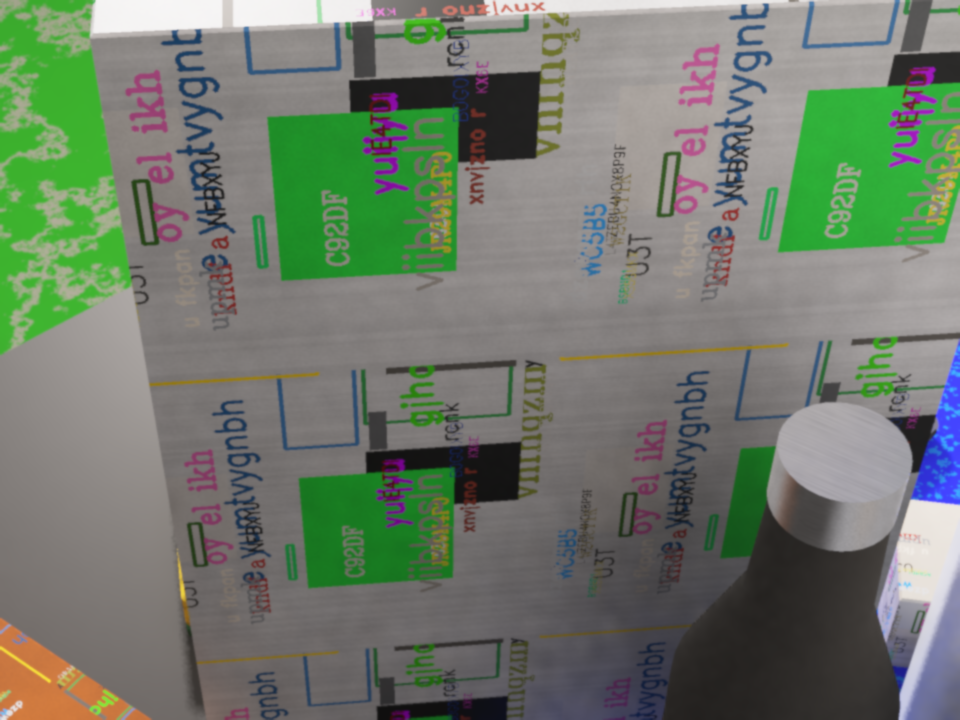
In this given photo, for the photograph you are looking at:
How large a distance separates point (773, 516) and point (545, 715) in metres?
0.19

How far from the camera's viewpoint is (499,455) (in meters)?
0.47

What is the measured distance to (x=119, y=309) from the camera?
75.1cm

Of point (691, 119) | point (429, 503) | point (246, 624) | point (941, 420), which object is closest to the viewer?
point (691, 119)

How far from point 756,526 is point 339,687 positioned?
0.464 ft

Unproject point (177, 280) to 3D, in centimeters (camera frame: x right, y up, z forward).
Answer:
(-7.3, 1.9, 41.6)

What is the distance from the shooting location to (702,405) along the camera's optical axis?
467 millimetres

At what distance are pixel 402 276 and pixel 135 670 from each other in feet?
0.85

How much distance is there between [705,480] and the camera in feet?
1.61

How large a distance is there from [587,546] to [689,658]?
68mm

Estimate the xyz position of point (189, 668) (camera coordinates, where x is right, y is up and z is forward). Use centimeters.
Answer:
(-10.4, -11.1, 62.2)

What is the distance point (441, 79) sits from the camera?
0.38 m

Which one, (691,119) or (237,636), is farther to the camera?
(237,636)

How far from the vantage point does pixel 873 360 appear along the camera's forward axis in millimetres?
462

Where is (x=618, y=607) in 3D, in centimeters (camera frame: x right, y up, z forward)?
(4.2, -7.6, 52.9)

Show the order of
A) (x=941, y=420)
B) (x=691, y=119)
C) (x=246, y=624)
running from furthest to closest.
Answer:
(x=941, y=420) → (x=246, y=624) → (x=691, y=119)

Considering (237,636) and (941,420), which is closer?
(237,636)

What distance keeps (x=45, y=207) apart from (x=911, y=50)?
1.68 m

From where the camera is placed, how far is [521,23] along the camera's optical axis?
1.225 feet

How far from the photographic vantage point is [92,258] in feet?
6.25

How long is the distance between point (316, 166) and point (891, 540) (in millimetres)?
226

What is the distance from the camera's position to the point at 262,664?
1.743 ft

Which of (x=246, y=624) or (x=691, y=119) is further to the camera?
(x=246, y=624)
